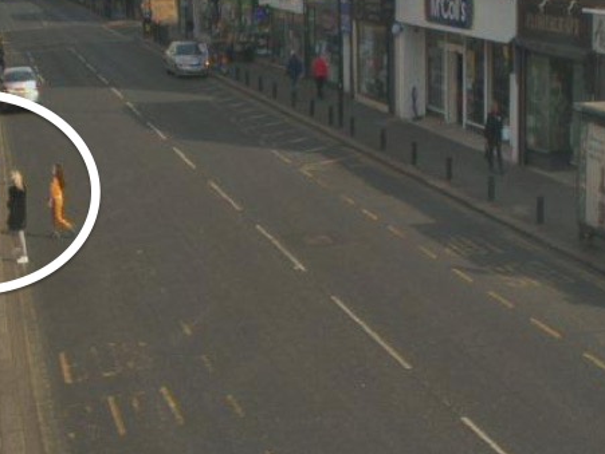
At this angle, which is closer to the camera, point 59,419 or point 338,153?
point 59,419

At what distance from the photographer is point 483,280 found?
800 inches

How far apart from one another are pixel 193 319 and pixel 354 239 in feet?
18.9

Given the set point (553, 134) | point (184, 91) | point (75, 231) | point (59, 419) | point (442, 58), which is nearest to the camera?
point (59, 419)

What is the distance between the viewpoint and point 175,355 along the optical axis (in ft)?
55.3

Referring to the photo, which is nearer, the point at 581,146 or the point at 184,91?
the point at 581,146

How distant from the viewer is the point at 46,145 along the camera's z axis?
118ft

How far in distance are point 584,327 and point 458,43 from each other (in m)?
20.5

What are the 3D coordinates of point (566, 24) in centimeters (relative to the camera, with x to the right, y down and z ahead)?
(613, -470, 2859)

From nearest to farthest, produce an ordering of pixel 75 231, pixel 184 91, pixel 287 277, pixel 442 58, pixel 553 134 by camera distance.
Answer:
pixel 287 277, pixel 75 231, pixel 553 134, pixel 442 58, pixel 184 91

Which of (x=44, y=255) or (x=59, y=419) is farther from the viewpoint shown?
(x=44, y=255)

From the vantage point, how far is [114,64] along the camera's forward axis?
6027 cm

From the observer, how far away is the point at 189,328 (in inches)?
711

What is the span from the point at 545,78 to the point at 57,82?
27604mm

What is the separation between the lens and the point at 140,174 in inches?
1218

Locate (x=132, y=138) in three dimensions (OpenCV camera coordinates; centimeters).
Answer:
(-502, -262, 3697)

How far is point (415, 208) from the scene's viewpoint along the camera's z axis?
26525 millimetres

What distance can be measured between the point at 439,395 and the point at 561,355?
90.1 inches

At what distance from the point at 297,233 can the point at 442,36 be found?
52.4 ft

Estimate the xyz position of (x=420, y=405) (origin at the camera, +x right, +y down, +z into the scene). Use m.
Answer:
(1.38, 2.09, 14.66)

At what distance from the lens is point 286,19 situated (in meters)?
56.2

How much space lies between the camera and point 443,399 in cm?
1481

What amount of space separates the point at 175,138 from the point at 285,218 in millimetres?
12326
